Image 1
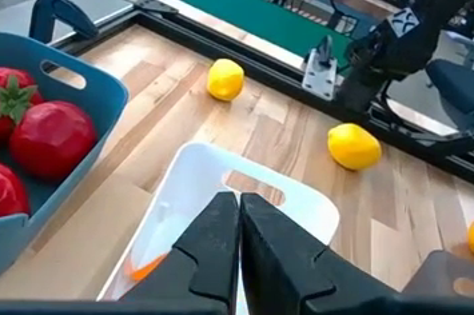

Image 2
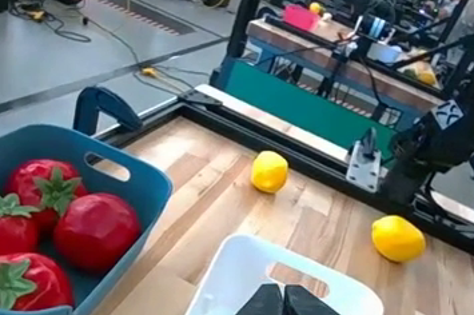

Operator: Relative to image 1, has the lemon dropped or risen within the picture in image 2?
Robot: Dropped
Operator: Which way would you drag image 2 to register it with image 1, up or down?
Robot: Up
